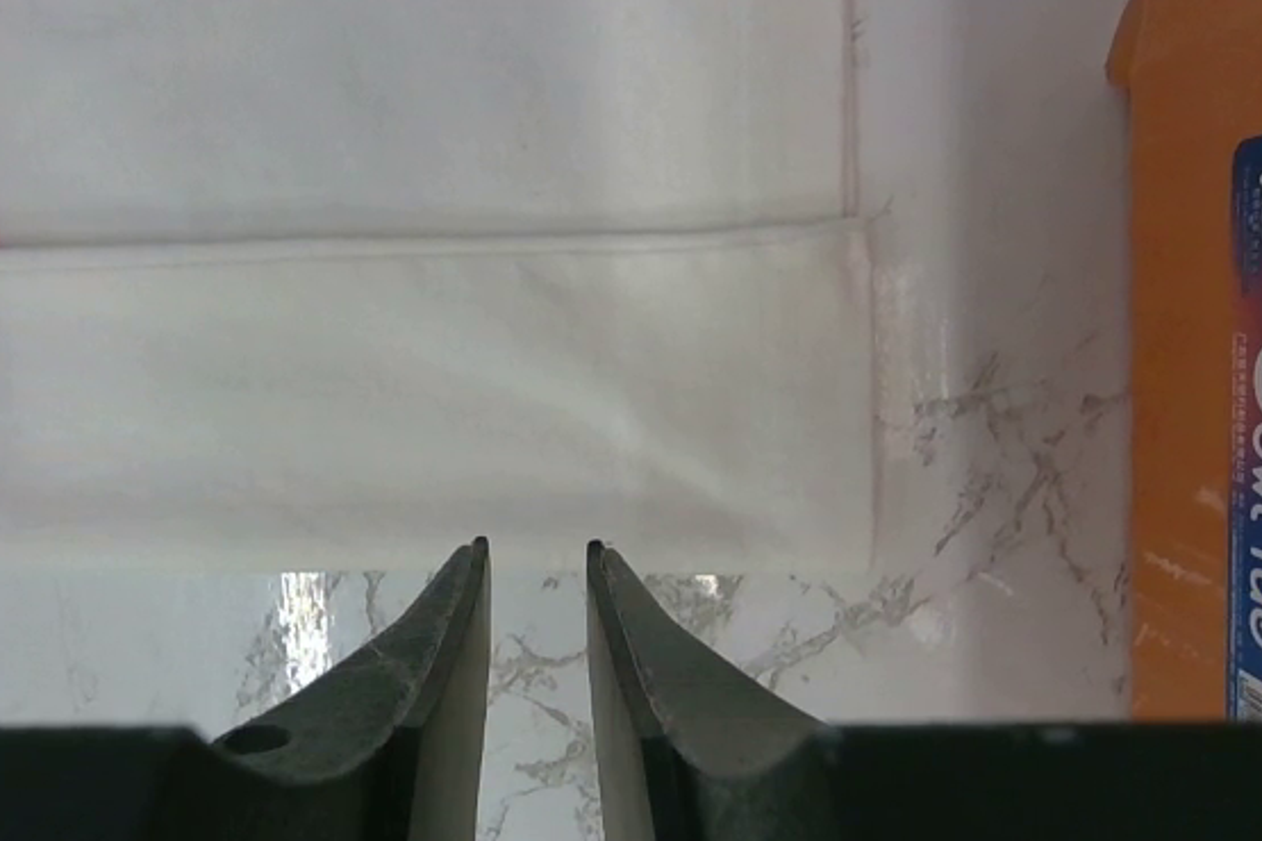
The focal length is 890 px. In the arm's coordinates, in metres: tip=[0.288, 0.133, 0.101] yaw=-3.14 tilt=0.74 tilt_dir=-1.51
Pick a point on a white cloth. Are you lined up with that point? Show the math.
White cloth: pixel (264, 403)
Going straight down, the gripper lands at: (556, 481)
Gap right in the image ≈ -0.078 m
Gap up in the image ≈ 0.021 m
Image right, in the arm's axes = (cos(yaw), sin(yaw)) = (cos(-3.14), sin(-3.14)) = (-1.000, -0.002)
Image up, in the arm's axes = (-sin(yaw), cos(yaw)) = (0.002, -1.000)
Move = gap right * image right + gap up * image up = -0.078 * (-1.000, -0.002) + 0.021 * (0.002, -1.000) = (0.078, -0.021) m
New position = tip + move = (0.288, 0.133) + (0.078, -0.021) = (0.366, 0.112) m
Distance to move = sqrt(0.078^2 + (-0.021)^2) = 0.081 m
Lined up (within 0.02 m)? 0.081 >= 0.02, so no
